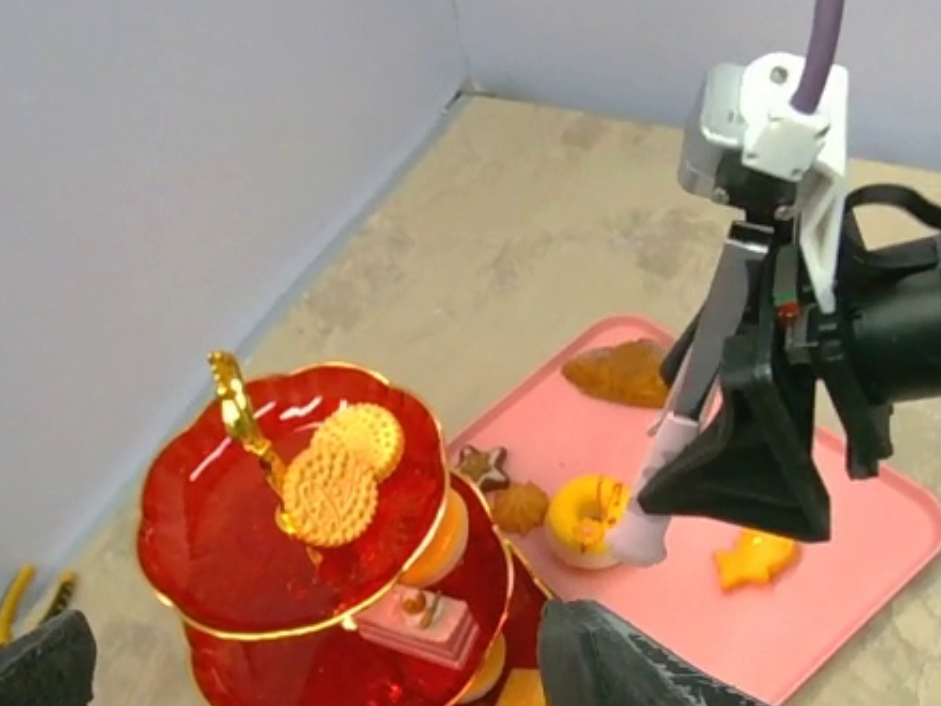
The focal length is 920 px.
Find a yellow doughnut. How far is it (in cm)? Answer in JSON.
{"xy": [589, 501], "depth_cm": 64.2}
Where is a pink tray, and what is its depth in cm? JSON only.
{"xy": [760, 636], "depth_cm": 58.3}
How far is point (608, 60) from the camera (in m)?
0.902
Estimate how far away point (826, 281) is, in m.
0.300
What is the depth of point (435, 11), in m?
0.952
